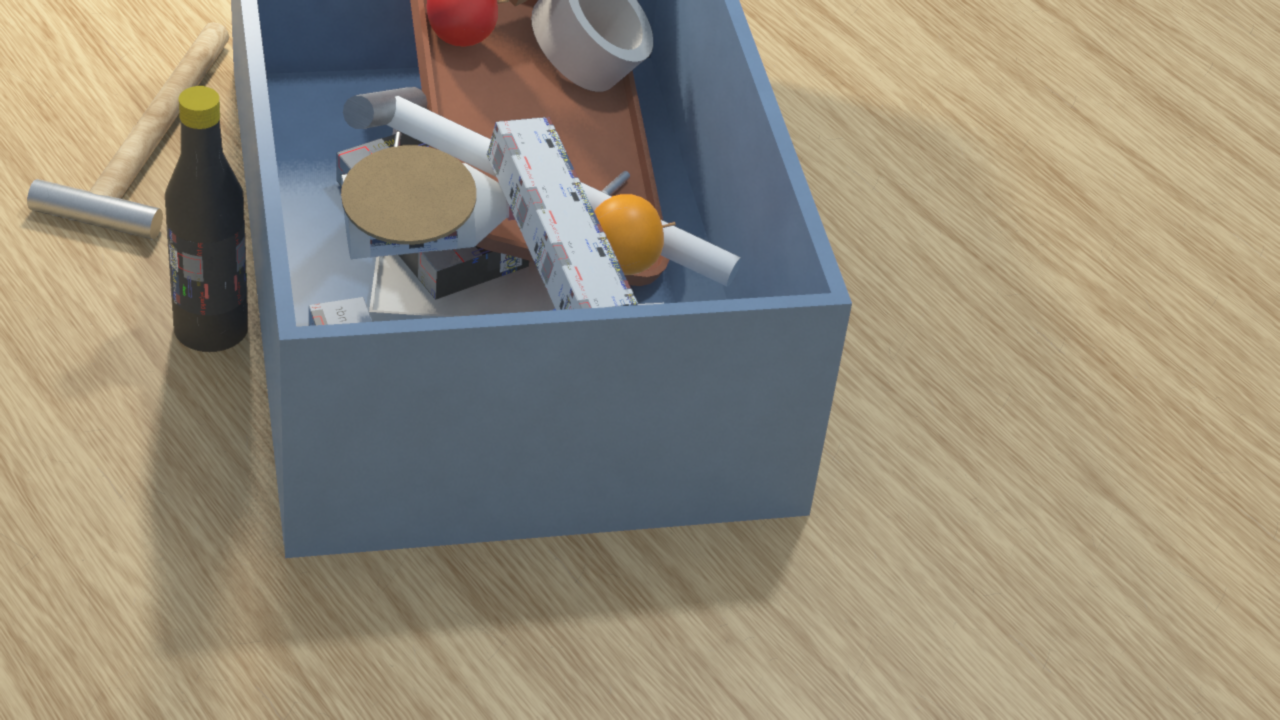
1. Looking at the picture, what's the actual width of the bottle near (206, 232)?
around 0.06 m
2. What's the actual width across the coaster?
around 0.10 m
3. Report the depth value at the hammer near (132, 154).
around 2.01 m
